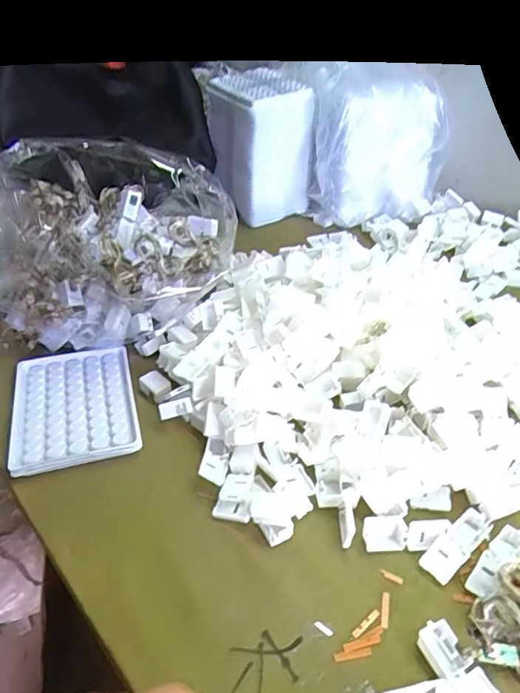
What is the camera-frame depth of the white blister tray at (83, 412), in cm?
44.2
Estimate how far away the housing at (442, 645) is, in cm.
29.2
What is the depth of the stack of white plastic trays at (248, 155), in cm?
70.4
